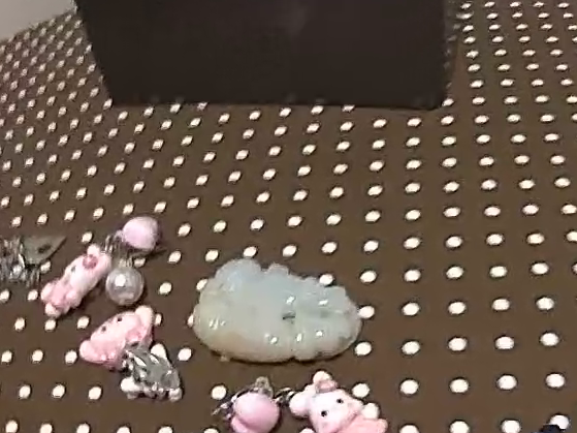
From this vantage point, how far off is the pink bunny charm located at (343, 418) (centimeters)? About 14.5 centimeters.
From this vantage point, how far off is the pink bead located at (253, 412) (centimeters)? About 14.5 centimeters.
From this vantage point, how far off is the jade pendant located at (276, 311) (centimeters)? About 16.2 centimeters.
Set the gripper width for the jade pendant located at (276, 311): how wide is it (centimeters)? About 2.6 centimeters.
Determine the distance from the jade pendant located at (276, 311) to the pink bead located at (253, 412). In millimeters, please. About 29 millimeters.
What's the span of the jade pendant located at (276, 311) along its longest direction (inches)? About 1.7 inches.
